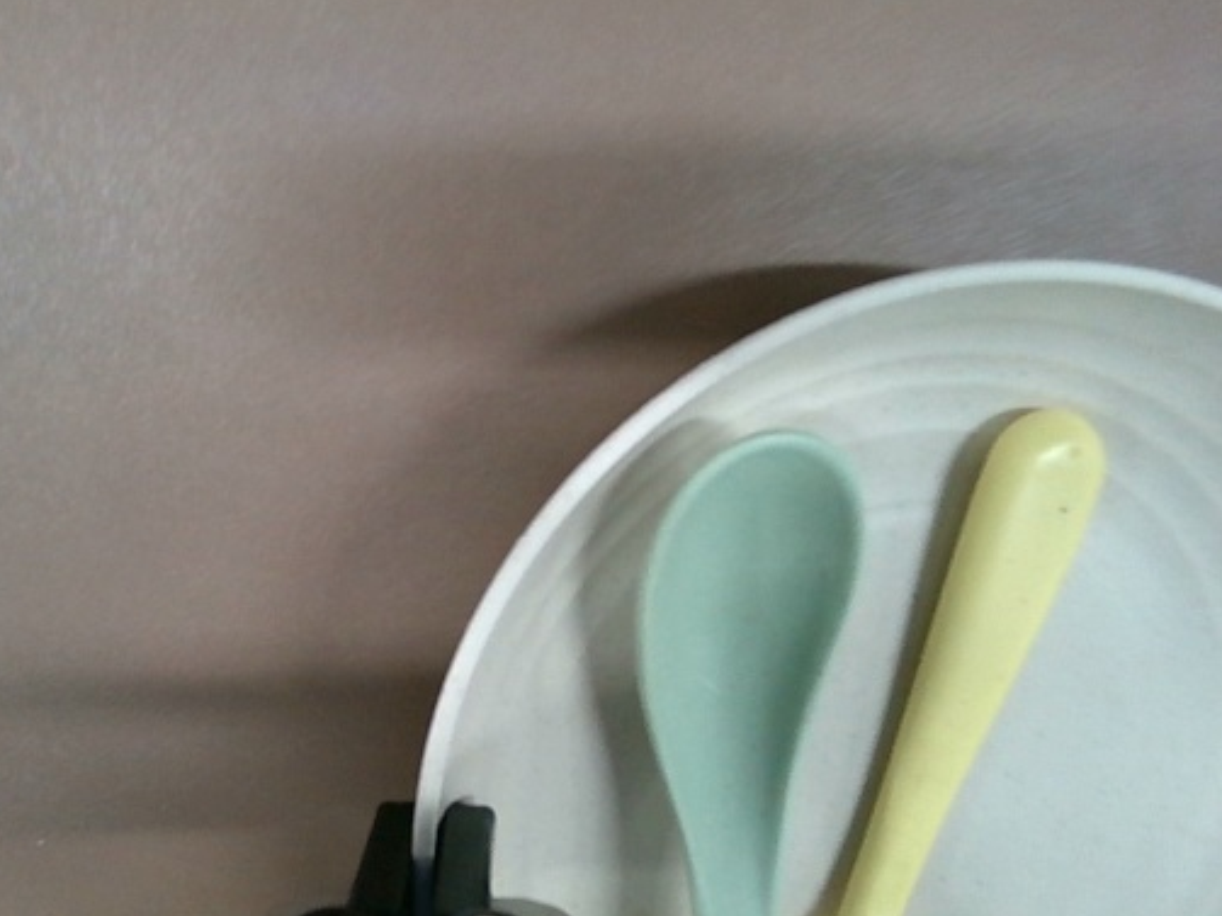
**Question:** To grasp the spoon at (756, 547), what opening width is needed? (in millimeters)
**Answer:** 33 mm

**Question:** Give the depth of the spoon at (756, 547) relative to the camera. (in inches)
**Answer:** 6.7 in

